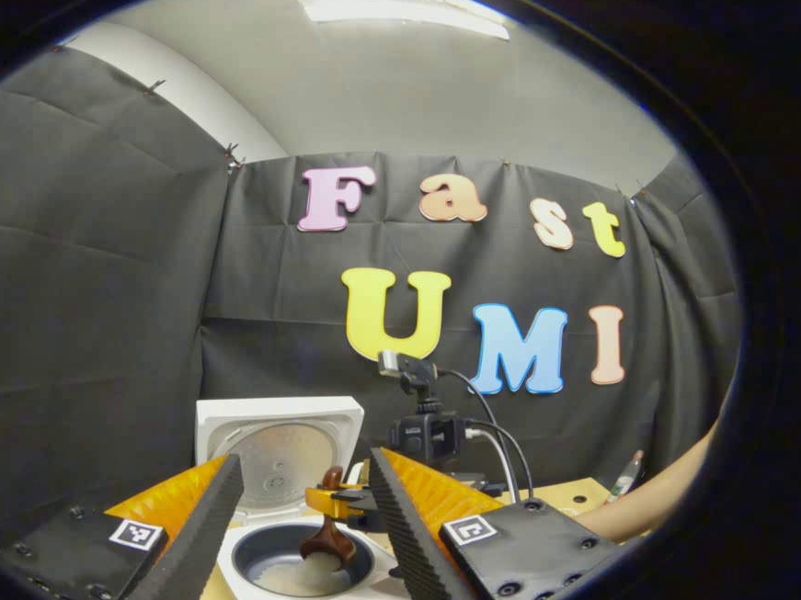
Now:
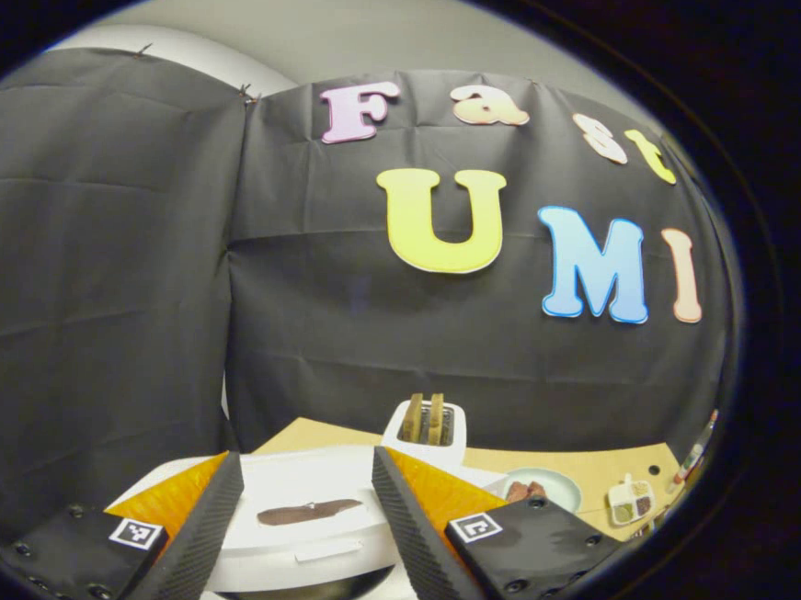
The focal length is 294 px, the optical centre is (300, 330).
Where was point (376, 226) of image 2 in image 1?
[337, 320]
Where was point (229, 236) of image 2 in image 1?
[204, 311]
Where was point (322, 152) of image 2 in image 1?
[296, 240]
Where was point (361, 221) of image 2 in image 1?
[324, 315]
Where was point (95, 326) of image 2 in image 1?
[84, 390]
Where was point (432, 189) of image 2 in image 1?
[387, 289]
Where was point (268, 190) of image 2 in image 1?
[242, 271]
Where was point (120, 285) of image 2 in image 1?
[107, 353]
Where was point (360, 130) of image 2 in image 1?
[333, 220]
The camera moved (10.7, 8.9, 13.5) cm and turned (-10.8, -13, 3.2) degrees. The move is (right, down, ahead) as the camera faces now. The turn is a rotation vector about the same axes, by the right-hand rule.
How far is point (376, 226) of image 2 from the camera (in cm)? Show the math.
In image 1: (337, 320)
Lens distortion: too large to triangulate
Depth ≈ 70.4 cm
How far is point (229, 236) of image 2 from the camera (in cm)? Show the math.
In image 1: (204, 311)
Lens distortion: too large to triangulate
Depth ≈ 91.9 cm
